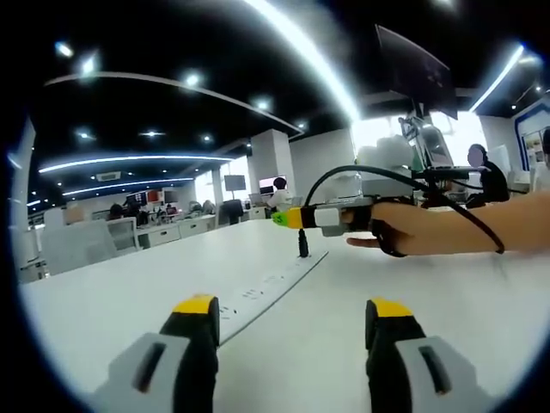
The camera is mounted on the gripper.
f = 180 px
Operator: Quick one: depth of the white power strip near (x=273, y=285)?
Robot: 0.7 feet
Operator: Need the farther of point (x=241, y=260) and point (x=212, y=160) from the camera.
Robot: point (x=212, y=160)
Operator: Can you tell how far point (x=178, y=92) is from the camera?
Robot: 6.9 feet
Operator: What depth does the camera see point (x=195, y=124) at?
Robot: 10.9 feet
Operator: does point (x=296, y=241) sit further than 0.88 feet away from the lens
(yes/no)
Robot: yes
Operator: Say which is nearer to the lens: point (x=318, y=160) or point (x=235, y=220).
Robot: point (x=235, y=220)
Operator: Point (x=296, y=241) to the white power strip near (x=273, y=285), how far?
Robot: 0.7 feet
